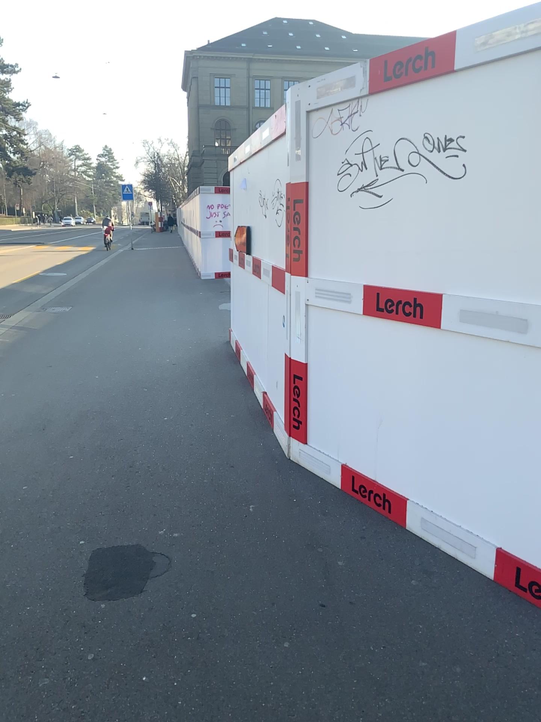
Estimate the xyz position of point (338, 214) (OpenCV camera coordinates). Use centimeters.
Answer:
(35, -70, 301)

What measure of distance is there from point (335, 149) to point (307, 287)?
778mm

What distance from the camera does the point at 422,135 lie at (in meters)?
2.47

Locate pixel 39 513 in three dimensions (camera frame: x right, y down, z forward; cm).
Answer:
(-117, 82, 305)

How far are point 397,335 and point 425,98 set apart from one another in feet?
3.32

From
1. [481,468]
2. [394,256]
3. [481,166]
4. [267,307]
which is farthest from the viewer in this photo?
[267,307]

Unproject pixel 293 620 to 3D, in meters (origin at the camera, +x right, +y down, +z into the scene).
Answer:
(0.09, 0.99, 2.20)

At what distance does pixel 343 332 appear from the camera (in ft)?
10.2

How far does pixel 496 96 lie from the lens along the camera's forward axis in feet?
7.05

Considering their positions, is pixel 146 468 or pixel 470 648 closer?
pixel 470 648

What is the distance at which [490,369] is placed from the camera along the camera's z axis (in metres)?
2.35

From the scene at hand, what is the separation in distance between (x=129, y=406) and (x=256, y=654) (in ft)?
9.63

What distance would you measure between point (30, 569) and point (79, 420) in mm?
1947

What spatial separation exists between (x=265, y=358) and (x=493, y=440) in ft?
7.47

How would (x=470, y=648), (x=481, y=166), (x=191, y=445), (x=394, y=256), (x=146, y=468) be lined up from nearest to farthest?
(x=470, y=648) → (x=481, y=166) → (x=394, y=256) → (x=146, y=468) → (x=191, y=445)

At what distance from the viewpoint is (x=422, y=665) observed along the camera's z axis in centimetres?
196

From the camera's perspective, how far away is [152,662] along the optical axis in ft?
6.56

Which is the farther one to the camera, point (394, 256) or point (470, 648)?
point (394, 256)

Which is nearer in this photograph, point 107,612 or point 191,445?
point 107,612

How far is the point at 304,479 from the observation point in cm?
338

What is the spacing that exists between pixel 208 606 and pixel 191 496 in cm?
94

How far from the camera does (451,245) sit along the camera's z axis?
242 cm

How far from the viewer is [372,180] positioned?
9.07 feet
